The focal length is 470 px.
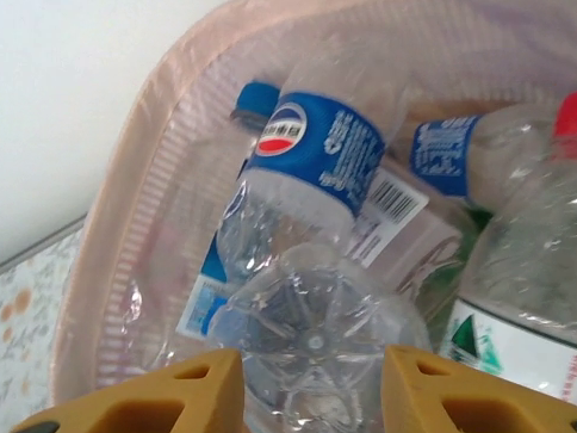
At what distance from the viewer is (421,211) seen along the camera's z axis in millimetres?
205

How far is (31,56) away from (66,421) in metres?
0.545

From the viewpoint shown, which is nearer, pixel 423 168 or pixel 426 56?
pixel 426 56

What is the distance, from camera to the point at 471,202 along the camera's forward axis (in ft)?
0.739

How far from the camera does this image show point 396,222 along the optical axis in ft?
0.687

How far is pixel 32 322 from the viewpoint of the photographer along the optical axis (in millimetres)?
743

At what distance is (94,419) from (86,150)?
0.657 meters

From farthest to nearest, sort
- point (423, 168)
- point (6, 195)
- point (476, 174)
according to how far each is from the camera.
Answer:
point (6, 195) → point (423, 168) → point (476, 174)

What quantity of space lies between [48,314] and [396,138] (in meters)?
0.653

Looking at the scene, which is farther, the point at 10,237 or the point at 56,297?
the point at 10,237

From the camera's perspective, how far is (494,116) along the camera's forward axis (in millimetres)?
233

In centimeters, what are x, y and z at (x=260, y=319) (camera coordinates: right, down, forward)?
(-0.8, 2.9, 13.5)

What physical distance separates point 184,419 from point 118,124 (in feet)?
2.027

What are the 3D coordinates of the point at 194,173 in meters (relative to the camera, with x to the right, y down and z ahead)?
(-0.056, -0.026, 0.287)

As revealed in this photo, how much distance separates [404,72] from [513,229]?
0.366 ft

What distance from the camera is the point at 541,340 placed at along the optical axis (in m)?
0.148

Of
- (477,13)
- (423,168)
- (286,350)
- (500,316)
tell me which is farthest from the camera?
(423,168)

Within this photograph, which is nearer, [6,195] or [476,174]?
[476,174]

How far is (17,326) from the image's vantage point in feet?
2.501

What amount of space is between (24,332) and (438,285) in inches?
28.85

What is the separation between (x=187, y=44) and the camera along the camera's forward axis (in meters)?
0.248

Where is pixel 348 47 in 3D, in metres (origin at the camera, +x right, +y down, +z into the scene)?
(0.031, -0.087, 0.238)

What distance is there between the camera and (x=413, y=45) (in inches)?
8.75
